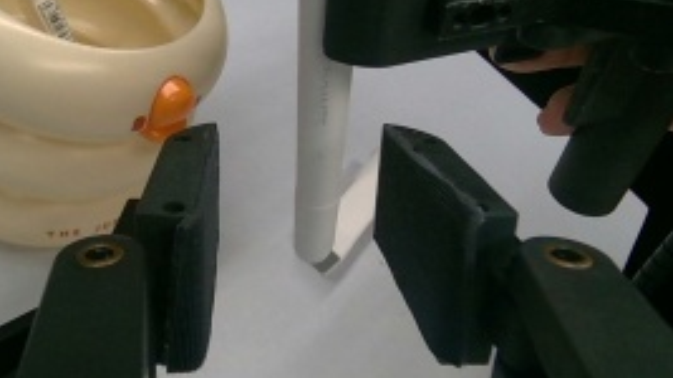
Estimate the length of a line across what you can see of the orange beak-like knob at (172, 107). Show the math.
True size ≈ 2.0 cm
Edge pixels: (155, 139), (187, 82)
Size in the image = √((187 − 155)² + (139 − 82)²) = 65 px
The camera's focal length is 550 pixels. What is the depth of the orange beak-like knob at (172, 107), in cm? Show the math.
Distance = focal length × true size ÷ size in the image = 550 × 2.0 ÷ 65 = 16.9 cm
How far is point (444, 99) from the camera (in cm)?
41.7
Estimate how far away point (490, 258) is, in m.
0.064
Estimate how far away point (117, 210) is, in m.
0.204
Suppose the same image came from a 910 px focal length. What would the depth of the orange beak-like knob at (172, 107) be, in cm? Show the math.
Distance = focal length × true size ÷ size in the image = 910 × 2.0 ÷ 65 = 28.0 cm
